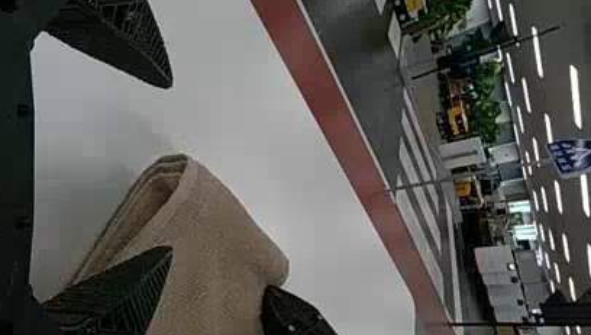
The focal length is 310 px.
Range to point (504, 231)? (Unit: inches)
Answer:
289.6
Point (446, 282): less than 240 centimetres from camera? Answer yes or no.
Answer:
No.
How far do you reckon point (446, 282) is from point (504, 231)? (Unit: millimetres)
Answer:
3337
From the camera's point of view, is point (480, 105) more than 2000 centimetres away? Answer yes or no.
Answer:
No.
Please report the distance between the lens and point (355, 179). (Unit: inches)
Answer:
114.0
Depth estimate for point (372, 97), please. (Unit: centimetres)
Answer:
401.2
